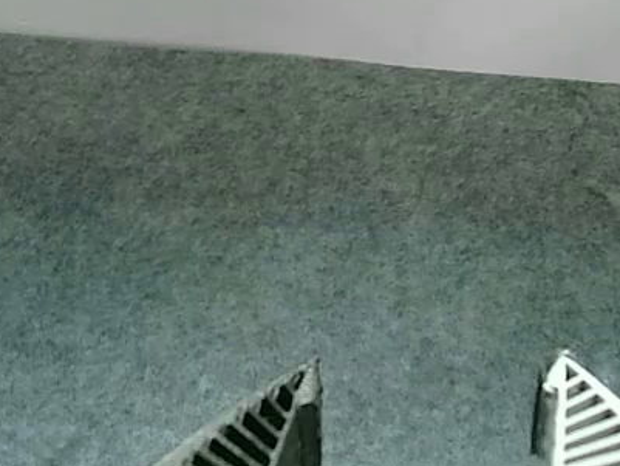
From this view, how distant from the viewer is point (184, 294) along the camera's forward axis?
37.9cm

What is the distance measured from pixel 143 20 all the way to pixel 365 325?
245mm

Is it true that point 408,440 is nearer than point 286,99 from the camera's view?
Yes

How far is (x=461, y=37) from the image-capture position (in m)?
0.40

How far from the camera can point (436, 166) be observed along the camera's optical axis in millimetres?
391

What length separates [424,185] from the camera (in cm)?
38.7

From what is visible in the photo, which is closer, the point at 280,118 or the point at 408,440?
the point at 408,440

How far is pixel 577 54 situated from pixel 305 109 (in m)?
0.16

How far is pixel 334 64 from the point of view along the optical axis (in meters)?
0.44

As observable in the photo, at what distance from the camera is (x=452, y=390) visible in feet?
1.08

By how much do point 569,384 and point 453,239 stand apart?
0.26 m

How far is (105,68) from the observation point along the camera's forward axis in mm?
464

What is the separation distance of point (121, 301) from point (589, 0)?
29.1 cm

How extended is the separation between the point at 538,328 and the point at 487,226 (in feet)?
0.20

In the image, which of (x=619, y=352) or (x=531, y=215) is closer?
(x=619, y=352)

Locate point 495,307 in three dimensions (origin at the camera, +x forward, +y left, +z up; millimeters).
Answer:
(347, -94, -37)

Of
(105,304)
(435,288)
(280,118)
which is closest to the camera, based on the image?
(435,288)

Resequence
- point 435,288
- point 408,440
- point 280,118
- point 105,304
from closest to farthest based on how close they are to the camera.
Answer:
point 408,440 → point 435,288 → point 105,304 → point 280,118

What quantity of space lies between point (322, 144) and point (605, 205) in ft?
0.53

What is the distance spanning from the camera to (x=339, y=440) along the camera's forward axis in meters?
0.33

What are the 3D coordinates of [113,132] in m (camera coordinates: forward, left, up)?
(0.439, 0.119, 0.061)

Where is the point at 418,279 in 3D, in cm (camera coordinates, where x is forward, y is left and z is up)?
(36.1, -5.7, -2.4)

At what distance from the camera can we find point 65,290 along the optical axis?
0.39 metres
